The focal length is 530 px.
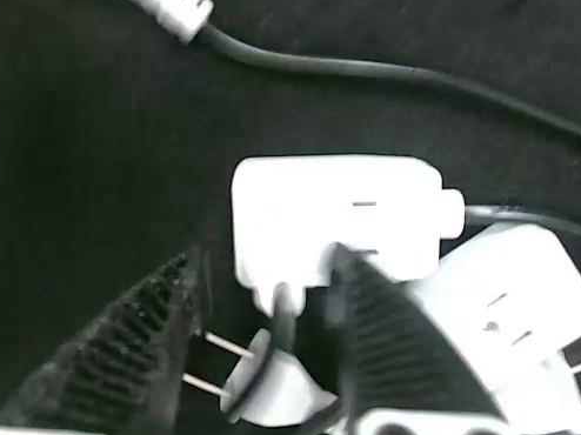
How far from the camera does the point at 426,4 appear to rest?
13.7cm

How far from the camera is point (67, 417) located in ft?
0.268

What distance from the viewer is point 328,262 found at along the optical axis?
13.3 centimetres

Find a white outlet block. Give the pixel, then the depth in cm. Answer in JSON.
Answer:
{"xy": [335, 216], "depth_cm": 13.2}

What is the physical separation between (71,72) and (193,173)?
41 millimetres

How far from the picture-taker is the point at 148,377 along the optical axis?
91 millimetres

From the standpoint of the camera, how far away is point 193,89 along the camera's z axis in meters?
0.138

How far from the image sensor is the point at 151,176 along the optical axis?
0.142 metres

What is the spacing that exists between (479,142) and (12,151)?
12.4 centimetres

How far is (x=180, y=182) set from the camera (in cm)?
14.2

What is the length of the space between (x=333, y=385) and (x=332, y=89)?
8.1 centimetres

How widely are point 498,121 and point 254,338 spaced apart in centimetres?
8.7

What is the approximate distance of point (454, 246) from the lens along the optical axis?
0.147 metres

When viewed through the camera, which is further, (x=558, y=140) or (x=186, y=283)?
(x=558, y=140)

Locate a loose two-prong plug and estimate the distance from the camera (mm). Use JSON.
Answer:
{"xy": [285, 393], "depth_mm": 143}

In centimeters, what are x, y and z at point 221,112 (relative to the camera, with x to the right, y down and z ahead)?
(-1.8, -2.8, 14.0)

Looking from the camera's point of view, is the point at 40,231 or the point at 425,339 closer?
the point at 425,339

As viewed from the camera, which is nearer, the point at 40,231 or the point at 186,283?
the point at 186,283

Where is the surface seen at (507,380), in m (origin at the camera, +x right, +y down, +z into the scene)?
(0.055, 0.042, 0.143)
